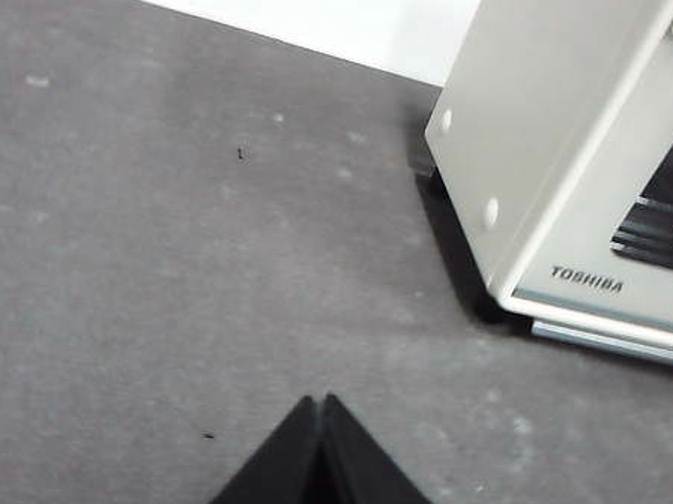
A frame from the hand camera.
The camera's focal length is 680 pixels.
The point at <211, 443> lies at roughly 10 inches from the camera.
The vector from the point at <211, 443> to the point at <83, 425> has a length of 2 inches.
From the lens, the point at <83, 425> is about 10 inches away.
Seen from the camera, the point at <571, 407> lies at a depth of 14 inches.
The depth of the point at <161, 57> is 22 inches.
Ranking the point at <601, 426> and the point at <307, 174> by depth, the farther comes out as the point at <307, 174>.
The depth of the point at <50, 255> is 13 inches.
